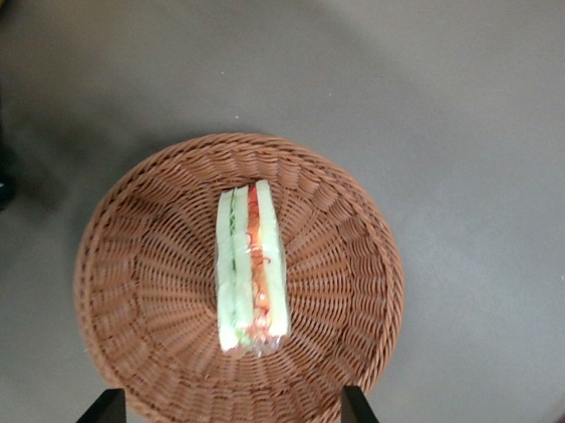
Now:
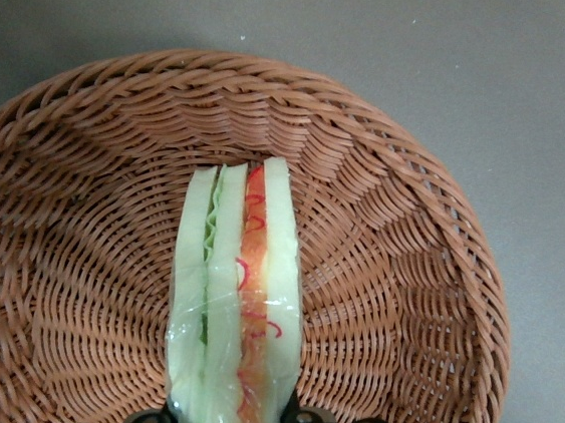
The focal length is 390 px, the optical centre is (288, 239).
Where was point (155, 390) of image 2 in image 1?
[212, 324]
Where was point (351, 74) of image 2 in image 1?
[299, 127]
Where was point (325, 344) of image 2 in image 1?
[306, 281]
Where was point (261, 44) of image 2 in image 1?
[247, 118]
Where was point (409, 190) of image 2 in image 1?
[332, 187]
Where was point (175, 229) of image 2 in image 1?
[213, 225]
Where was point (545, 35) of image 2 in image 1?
[403, 91]
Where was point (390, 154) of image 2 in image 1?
[319, 171]
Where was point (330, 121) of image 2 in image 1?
[287, 159]
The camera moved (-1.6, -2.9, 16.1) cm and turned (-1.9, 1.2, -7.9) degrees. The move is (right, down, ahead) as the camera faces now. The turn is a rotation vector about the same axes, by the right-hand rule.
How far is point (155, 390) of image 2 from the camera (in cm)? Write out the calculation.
In image 1: (212, 324)
Lens distortion: small
Corrected for the turn = (212, 324) rotated by (1.9, -1.2, 7.9) degrees = (194, 299)
Disparity in y = 299 − 390 = -91 px
Pixels from centre = 299 − 239 = 60 px
Depth = (focal length × move down − pixels from centre × move ahead) / disparity = (390 × (-2.9) − 60 × 16.1) / (-91) = (-1131 − 966) / (-91) = -2097 / (-91) = 23.0 cm
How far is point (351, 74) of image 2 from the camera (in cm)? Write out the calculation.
In image 1: (299, 127)
Lens distortion: small
Corrected for the turn = (299, 127) rotated by (1.9, -1.2, 7.9) degrees = (307, 115)
Disparity in x = 307 − 351 = -44 px
Pixels from centre = 307 − 288 = 19 px
Depth = (focal length × move right − pixels from centre × move ahead) / disparity = (390 × (-1.6) − 19 × 16.1) / (-44) = (-624 − 305.9) / (-44) = -929.9 / (-44) = 21.1 cm
